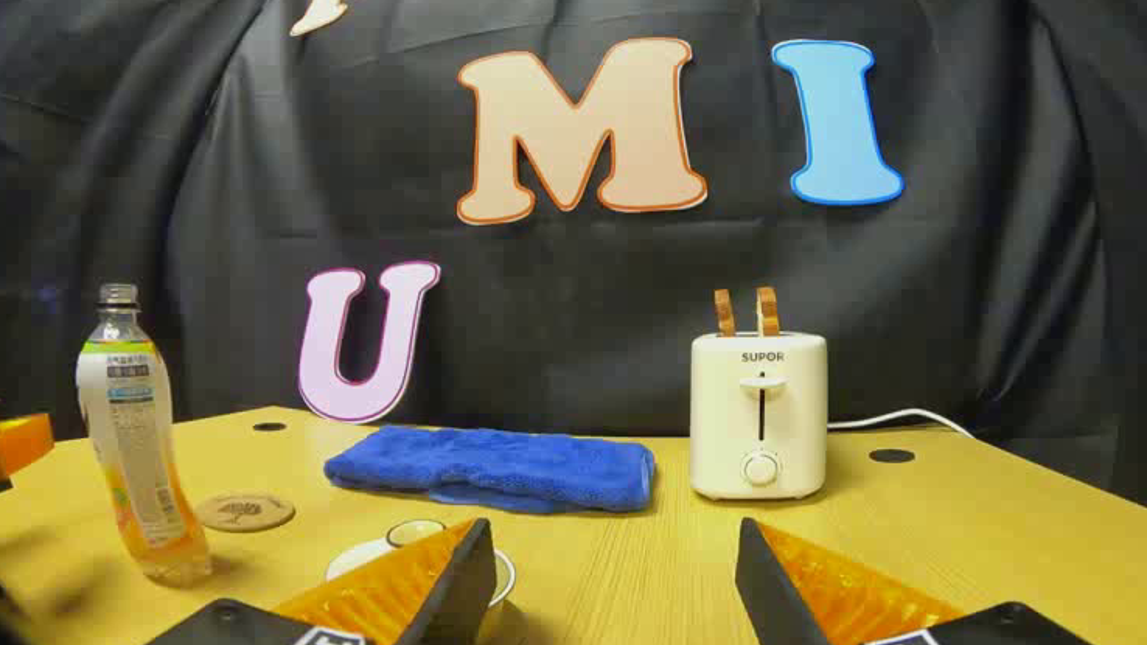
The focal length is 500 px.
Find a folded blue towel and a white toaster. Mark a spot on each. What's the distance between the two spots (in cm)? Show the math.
Folded blue towel: at (495, 468), depth: about 43.0 cm
White toaster: at (757, 409), depth: about 41.8 cm
Difference in the image plane: about 24.6 cm
Depth difference = 43.0 - 41.8 = 1.2 cm
Distance = sqrt(difference in the image plane^2 + depth difference^2) = sqrt(24.6^2 + 1.2^2) = 24.6 cm
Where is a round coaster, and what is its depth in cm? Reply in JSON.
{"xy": [244, 512], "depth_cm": 30.8}
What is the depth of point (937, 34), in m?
0.572
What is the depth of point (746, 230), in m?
0.666
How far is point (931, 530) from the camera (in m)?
0.310
